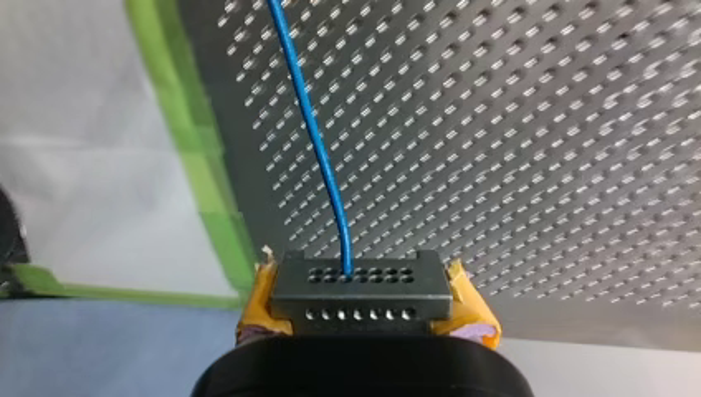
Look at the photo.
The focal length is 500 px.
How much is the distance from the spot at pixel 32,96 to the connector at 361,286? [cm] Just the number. 43.4
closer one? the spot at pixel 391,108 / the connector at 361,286 connector at 361,286
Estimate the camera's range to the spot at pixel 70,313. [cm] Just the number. 63.7
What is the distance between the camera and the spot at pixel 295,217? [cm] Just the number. 44.5
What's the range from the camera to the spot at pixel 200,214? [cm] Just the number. 46.9
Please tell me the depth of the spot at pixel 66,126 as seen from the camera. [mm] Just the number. 440
